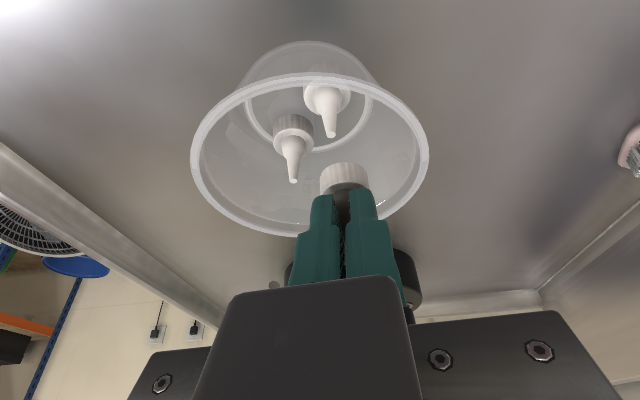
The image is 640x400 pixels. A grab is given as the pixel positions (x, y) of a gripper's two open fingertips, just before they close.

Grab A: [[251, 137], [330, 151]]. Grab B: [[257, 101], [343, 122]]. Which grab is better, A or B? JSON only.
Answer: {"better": "A", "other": "misses"}

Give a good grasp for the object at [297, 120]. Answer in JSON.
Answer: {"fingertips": [[255, 142], [329, 141]]}

